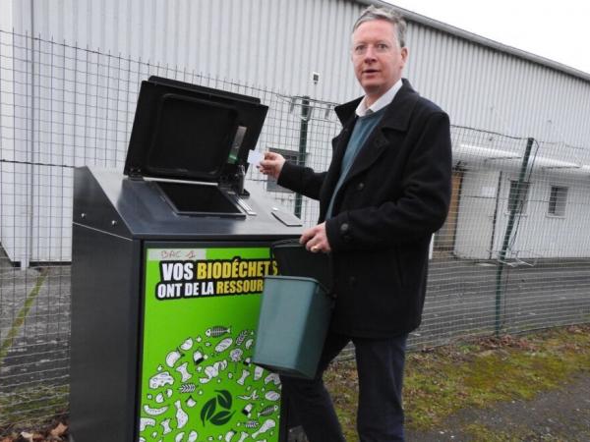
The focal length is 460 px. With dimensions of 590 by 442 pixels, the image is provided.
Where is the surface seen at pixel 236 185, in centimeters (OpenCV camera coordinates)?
(-28, -17, 223)

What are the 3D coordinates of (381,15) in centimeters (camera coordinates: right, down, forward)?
(31, -74, 162)

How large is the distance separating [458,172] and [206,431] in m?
4.02

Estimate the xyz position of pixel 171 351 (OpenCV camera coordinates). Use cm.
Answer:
(-44, 47, 165)

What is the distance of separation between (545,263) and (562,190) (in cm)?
361

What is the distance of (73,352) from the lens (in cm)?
230

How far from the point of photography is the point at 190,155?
210 cm

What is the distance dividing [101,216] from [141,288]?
0.42m

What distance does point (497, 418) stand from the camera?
3.03 m

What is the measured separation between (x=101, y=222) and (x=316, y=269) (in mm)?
860

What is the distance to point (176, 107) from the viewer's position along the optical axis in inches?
75.1

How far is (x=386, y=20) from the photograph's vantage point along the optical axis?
5.31 ft

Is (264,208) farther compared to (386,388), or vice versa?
(264,208)

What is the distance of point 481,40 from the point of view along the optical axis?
30.3ft

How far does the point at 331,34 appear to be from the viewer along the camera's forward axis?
7.68 metres

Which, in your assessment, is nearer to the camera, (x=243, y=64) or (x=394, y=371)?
(x=394, y=371)

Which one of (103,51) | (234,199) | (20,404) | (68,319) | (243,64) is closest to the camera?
(234,199)

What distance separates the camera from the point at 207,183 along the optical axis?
218cm

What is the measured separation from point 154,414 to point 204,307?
1.36 feet

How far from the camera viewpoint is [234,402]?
185cm

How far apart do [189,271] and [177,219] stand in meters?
0.21

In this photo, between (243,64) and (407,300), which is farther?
(243,64)

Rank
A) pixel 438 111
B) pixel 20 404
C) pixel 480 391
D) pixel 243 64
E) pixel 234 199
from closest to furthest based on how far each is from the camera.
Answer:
pixel 438 111, pixel 234 199, pixel 20 404, pixel 480 391, pixel 243 64
